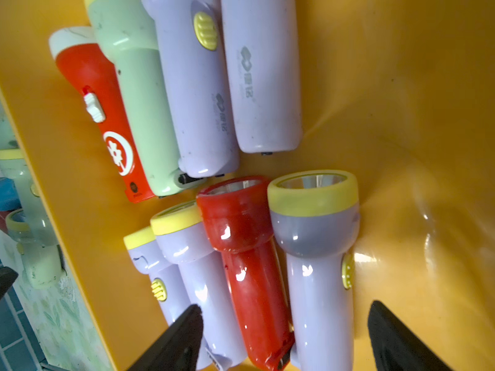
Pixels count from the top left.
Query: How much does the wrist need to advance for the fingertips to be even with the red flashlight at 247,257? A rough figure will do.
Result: Still 3 cm.
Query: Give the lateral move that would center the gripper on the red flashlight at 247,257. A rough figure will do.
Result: Looks like 2 cm to the left.
